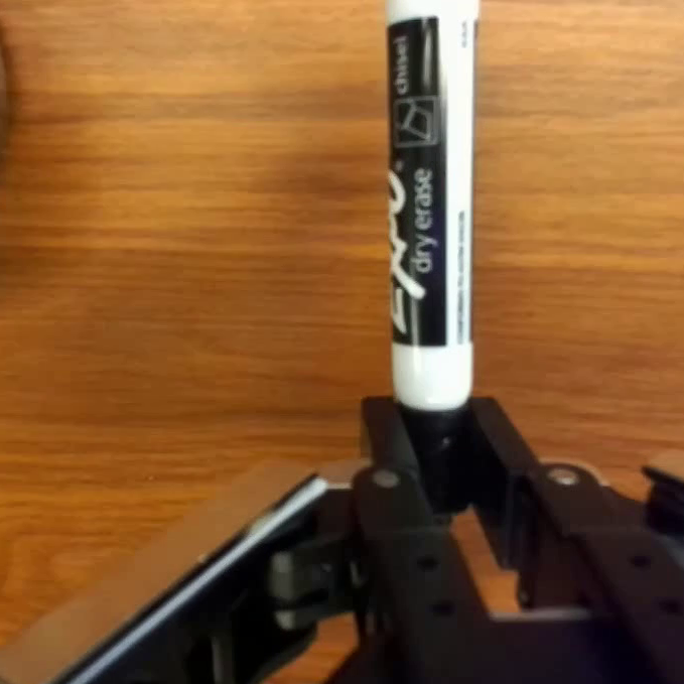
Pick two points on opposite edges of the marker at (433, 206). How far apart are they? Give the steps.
Physical size ≈ 1.6 cm
Endpoints: (389, 206), (470, 206)
Apparent size = 470 − 389 = 81 px
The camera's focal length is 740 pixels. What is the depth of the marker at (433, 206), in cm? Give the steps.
Distance from the camera = focal length × physical size / apparent size = 740 × 1.6 / 81 = 14.6 cm
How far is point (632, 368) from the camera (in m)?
0.226
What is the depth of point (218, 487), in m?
0.247
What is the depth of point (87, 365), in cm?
23.9
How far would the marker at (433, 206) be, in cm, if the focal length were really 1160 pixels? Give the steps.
Distance from the camera = focal length × physical size / apparent size = 1160 × 1.6 / 81 = 22.9 cm
